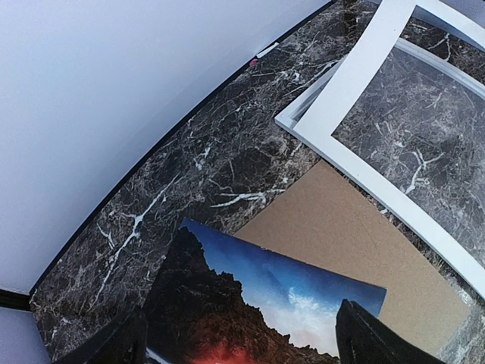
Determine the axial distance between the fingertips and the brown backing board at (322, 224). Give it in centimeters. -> Moving straight along its axis, the tool tip reaches the level of the brown backing board at (322, 224) after 20.9 centimeters.
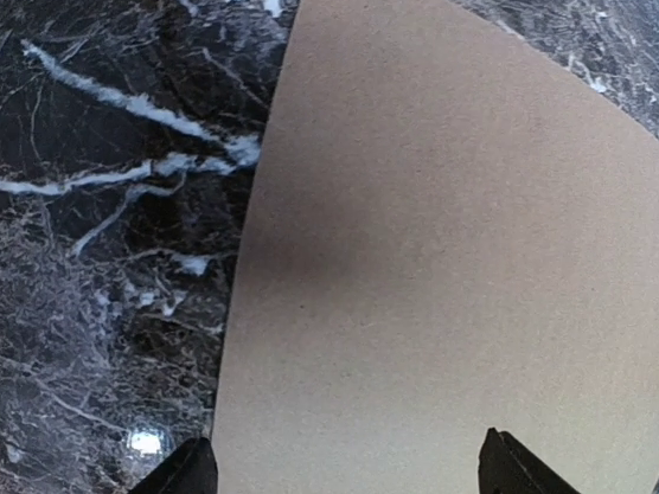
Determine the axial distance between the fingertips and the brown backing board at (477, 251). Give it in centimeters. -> Moving straight along its axis, the tool tip reaches the level of the brown backing board at (477, 251) after 8.1 centimeters.
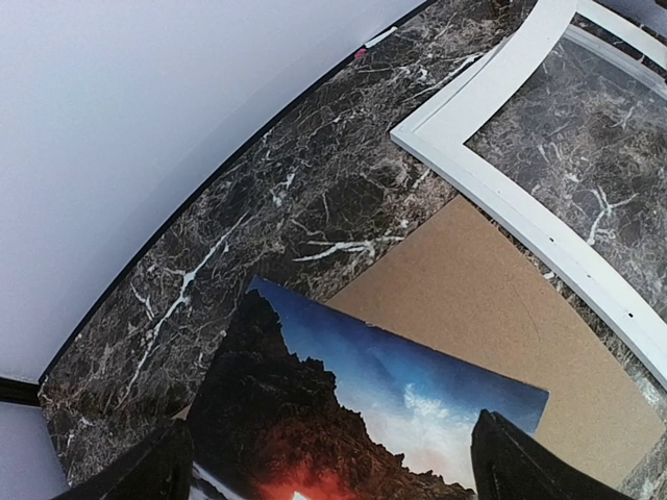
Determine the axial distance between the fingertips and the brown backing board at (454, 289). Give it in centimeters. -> Moving straight along its axis, the tool tip reaches the level of the brown backing board at (454, 289) after 19.3 centimeters.
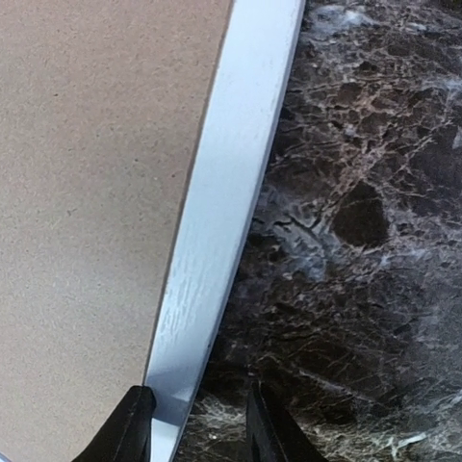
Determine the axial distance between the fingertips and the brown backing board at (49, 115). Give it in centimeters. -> Moving straight along its axis, the tool tip reaches the level of the brown backing board at (49, 115) after 5.0 centimeters.
